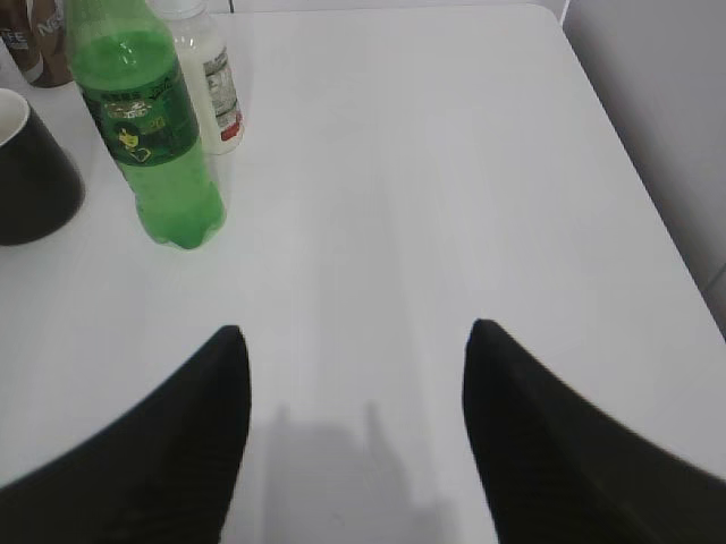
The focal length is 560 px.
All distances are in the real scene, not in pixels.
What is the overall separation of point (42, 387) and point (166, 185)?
0.491ft

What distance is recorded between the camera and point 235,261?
409 mm

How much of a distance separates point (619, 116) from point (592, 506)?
1.891 ft

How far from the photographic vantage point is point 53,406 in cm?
34.6

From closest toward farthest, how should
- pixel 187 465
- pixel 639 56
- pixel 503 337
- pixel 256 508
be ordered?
1. pixel 187 465
2. pixel 503 337
3. pixel 256 508
4. pixel 639 56

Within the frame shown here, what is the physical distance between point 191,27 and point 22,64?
23.6cm

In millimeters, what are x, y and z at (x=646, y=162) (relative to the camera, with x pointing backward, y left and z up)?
(-519, -259, 82)

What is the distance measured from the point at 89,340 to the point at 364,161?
24.7 cm

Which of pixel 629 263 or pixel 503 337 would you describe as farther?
pixel 629 263

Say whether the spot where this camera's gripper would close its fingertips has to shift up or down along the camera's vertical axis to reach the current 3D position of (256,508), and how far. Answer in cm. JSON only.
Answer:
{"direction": "down", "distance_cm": 11.7}

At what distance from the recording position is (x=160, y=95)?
0.300 meters

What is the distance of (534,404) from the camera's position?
3.35 inches

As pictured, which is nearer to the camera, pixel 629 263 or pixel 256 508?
pixel 256 508

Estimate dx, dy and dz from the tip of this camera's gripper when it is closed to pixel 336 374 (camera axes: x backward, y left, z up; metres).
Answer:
(-0.234, 0.017, -0.053)

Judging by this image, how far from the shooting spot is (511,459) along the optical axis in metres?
0.092

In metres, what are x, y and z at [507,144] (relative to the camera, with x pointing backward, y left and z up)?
(-0.478, -0.122, 0.092)

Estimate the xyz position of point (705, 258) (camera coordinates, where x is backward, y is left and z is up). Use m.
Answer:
(-0.441, -0.267, -0.006)

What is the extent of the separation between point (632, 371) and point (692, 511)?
1.078 ft

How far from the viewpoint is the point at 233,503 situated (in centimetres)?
31.0

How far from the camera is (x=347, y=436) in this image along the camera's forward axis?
0.332 meters

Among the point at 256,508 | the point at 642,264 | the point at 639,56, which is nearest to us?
the point at 256,508

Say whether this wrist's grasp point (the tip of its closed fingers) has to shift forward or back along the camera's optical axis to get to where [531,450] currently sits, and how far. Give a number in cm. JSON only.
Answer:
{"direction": "back", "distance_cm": 3.9}

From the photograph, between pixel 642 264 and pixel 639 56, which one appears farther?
pixel 639 56

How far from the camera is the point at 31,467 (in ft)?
1.059

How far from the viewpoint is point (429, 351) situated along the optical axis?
0.364 m

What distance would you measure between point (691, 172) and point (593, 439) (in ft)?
1.507

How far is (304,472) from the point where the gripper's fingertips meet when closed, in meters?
0.226
